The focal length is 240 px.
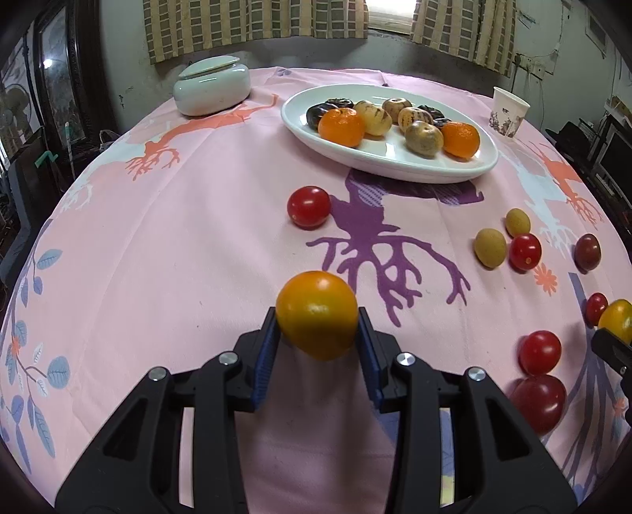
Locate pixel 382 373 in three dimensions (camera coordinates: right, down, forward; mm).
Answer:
(23, 42, 73)

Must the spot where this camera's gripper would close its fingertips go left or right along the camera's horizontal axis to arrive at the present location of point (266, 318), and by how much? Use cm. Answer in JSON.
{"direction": "left", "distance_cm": 2.2}

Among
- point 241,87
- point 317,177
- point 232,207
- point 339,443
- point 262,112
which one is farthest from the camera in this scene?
point 241,87

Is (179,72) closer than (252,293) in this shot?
No

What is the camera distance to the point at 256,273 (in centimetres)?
14.7

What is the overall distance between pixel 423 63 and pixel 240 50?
76.5 cm

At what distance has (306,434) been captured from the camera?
3.61 inches

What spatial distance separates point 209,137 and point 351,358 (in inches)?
11.37

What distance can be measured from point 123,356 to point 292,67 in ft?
3.531

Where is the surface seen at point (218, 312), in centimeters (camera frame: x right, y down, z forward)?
(-5.7, 3.6, 13.0)

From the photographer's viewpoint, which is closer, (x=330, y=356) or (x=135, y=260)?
(x=330, y=356)

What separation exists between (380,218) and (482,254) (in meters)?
0.081

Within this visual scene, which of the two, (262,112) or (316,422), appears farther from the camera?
(262,112)

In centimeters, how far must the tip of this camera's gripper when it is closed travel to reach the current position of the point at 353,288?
2.8

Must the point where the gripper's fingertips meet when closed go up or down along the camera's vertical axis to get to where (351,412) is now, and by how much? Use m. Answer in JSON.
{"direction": "down", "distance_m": 0.044}

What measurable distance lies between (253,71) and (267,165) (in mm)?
448

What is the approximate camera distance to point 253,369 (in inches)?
2.88

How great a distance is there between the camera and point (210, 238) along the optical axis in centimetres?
16.2

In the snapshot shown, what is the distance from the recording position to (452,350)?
11.4 cm

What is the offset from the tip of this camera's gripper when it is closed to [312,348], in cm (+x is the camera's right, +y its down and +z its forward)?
(-0.1, 0.8, -3.0)

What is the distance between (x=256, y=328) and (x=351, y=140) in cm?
18.1

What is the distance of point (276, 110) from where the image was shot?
0.989ft

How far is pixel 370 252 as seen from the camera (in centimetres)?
15.5

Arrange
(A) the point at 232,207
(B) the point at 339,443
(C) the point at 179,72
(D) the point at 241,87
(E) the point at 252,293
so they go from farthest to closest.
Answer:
1. (C) the point at 179,72
2. (D) the point at 241,87
3. (A) the point at 232,207
4. (E) the point at 252,293
5. (B) the point at 339,443

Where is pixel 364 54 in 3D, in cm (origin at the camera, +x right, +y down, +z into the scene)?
(19.8, -78.9, 72.8)

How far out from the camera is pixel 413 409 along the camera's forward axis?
0.054m

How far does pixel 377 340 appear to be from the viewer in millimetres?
91
